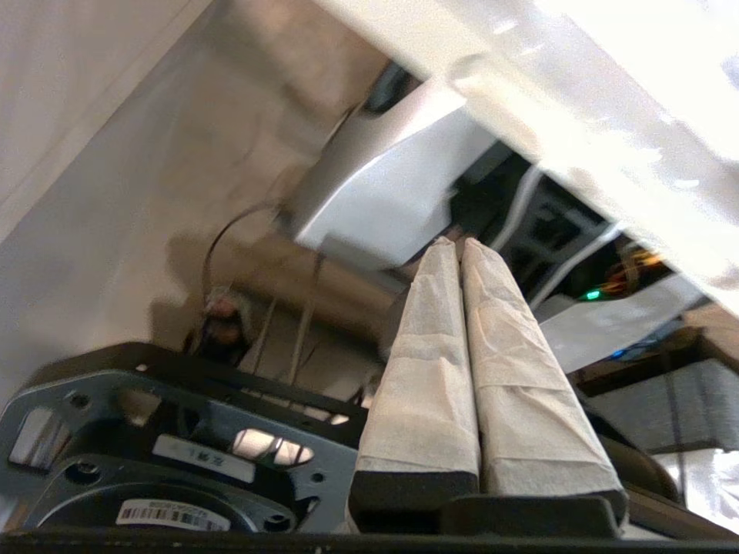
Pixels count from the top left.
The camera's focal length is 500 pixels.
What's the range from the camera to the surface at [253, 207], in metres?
1.092 m
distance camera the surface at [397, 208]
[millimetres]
635 mm
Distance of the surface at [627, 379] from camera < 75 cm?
Nope
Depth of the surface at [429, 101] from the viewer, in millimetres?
520 mm
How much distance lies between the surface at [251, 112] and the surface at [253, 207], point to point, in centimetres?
24.7 cm
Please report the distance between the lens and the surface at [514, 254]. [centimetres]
66.7 cm
